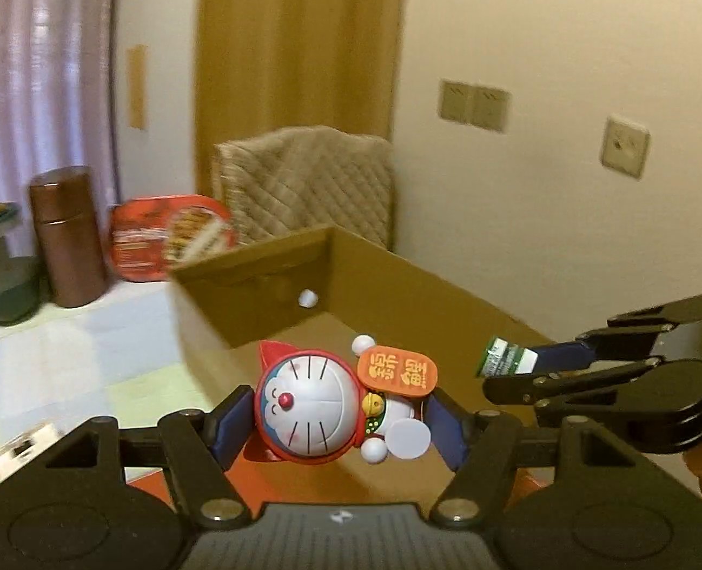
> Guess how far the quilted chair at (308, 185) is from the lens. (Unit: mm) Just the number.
784
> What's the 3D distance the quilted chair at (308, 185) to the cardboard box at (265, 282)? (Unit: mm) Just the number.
381
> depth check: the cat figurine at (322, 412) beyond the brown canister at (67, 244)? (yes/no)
no
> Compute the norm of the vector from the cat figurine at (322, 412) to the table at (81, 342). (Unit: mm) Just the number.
465
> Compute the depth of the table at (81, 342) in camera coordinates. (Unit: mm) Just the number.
442
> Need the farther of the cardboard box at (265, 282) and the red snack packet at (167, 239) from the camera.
red snack packet
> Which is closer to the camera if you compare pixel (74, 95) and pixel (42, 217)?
pixel (42, 217)
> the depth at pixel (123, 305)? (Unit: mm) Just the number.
521
